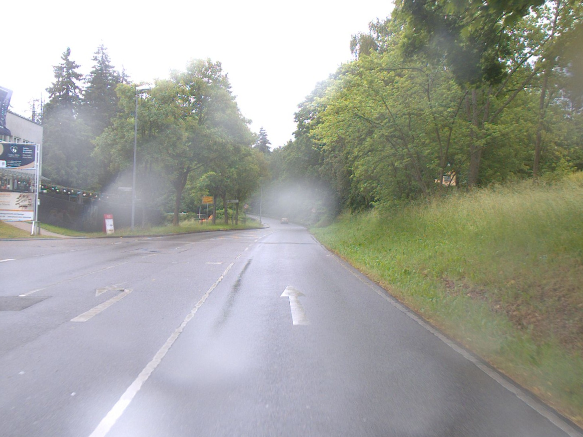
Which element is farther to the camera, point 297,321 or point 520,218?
point 520,218

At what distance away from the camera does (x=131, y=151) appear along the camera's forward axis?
40735 mm

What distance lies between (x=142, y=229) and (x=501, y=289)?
109 ft

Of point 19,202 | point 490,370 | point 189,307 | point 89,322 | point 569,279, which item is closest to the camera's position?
point 490,370

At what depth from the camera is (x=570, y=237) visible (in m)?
13.8

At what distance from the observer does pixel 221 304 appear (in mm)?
10533

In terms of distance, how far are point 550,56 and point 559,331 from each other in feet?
29.5

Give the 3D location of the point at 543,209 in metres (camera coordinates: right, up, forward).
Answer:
(6.15, 0.21, 15.92)

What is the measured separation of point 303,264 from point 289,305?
7.92m

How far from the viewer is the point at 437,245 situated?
20399mm

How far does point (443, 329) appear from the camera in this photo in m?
8.47

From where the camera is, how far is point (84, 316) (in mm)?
9180

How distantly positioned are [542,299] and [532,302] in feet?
1.06

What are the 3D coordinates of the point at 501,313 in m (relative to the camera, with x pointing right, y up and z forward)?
(3.25, -1.40, 10.10)

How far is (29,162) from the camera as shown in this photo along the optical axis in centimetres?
3632

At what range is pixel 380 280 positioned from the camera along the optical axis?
14.6m

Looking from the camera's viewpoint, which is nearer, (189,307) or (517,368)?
(517,368)

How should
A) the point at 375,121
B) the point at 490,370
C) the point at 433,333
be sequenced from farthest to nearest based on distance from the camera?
1. the point at 375,121
2. the point at 433,333
3. the point at 490,370

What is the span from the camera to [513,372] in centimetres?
624

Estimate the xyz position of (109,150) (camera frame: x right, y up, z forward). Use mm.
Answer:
(-11742, 4190, 41749)

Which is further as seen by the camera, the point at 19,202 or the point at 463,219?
the point at 19,202

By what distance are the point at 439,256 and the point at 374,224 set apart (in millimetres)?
20622

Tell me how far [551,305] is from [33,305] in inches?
334
